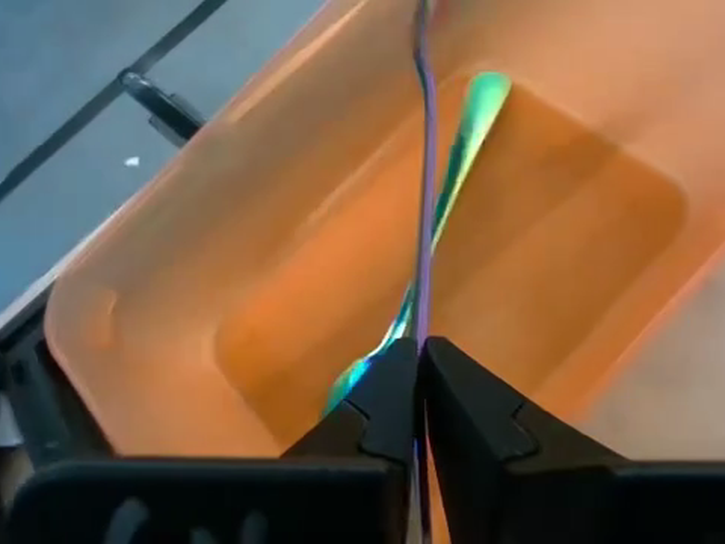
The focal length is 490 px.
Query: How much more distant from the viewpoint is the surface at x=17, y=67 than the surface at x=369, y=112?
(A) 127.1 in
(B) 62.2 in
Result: B
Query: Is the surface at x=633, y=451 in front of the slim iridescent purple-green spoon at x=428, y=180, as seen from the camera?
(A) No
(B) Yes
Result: B
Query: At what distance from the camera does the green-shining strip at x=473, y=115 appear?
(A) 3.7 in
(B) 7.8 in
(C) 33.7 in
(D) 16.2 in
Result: B
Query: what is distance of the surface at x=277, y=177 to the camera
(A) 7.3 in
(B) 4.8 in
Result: A
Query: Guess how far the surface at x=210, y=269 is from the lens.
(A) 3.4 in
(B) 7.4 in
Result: B
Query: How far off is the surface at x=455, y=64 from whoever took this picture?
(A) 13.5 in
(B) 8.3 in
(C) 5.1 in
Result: B
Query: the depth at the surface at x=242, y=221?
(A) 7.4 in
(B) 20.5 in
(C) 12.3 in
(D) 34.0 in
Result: A
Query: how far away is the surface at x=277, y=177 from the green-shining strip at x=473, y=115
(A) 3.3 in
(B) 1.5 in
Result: A
